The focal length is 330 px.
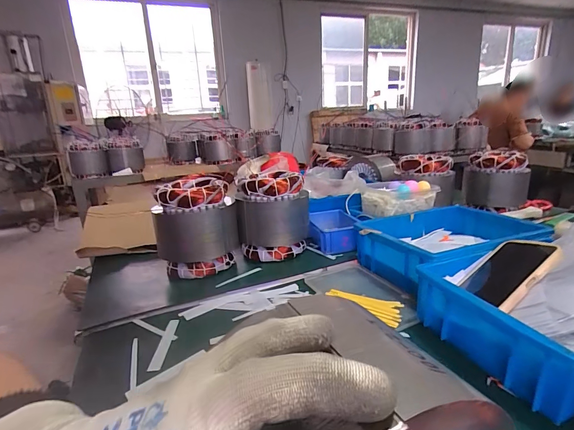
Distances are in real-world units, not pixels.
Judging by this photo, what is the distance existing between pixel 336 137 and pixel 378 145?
387 millimetres

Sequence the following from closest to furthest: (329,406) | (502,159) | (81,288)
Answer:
(329,406), (502,159), (81,288)

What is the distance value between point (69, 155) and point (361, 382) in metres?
1.760

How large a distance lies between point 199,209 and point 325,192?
31.6 cm

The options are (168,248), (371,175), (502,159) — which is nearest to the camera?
(168,248)

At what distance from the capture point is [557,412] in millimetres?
307

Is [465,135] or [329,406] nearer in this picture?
[329,406]

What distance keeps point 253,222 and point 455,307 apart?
1.252 feet

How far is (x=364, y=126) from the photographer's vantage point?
73.87 inches

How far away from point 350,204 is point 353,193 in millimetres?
29

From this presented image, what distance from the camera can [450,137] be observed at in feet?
5.337

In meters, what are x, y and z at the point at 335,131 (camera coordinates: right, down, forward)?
(0.317, -0.539, 2.151)

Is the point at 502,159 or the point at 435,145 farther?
the point at 435,145

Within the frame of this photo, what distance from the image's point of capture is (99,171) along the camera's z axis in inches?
62.37

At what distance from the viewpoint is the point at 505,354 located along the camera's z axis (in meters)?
0.347

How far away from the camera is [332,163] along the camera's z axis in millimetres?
1177

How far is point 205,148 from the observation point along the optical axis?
219.1cm

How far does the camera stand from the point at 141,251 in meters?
0.761

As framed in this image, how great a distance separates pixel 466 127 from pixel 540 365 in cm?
155.7

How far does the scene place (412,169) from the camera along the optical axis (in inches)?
34.57

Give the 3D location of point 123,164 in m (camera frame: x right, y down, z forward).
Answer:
(-0.755, -0.234, 1.538)

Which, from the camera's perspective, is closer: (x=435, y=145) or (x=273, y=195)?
(x=273, y=195)

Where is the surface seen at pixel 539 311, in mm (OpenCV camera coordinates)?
(280, 107, 368)
